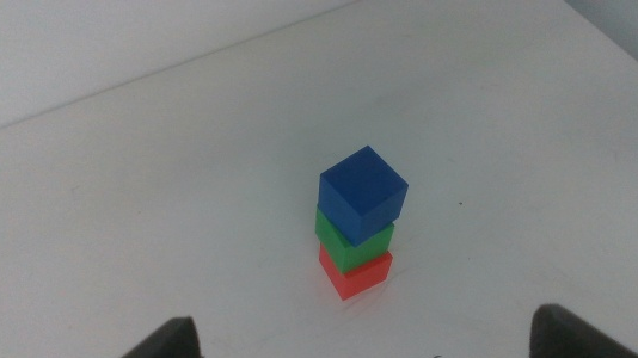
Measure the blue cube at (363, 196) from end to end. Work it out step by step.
Physical size ≈ 6.2 cm
Opposite edges: (339, 163), (385, 225)
Apparent size = √((385 − 339)² + (225 − 163)²) = 77 px
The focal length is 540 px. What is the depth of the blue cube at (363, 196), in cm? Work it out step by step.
Distance = focal length × physical size ÷ apparent size = 540 × 6.2 ÷ 77 = 43.5 cm
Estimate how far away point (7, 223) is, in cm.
55.1
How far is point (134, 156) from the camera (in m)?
0.61
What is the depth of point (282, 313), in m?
0.52
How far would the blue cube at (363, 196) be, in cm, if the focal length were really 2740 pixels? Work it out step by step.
Distance = focal length × physical size ÷ apparent size = 2740 × 6.2 ÷ 77 = 220.6 cm
